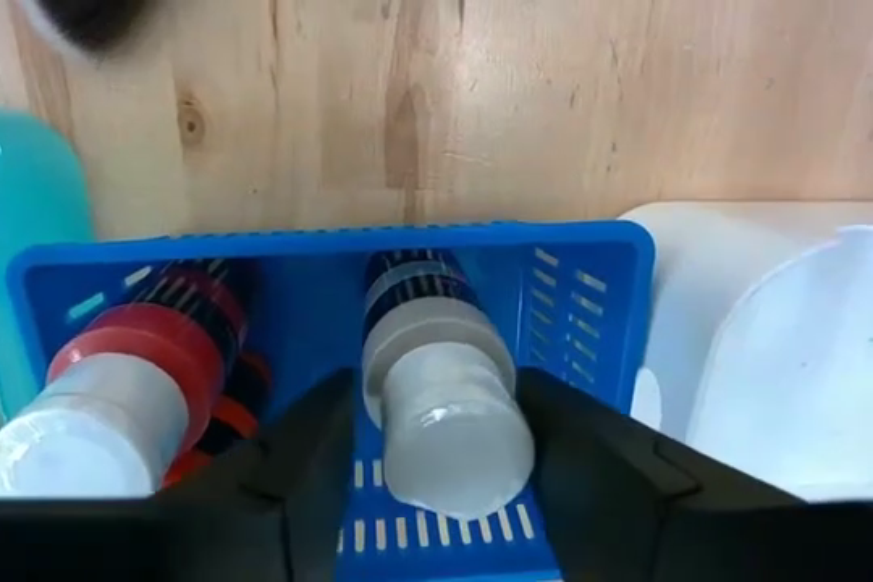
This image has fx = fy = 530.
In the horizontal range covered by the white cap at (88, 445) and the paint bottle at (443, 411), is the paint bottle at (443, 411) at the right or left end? Right.
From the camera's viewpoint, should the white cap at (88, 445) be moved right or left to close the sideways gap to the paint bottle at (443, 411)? Right.
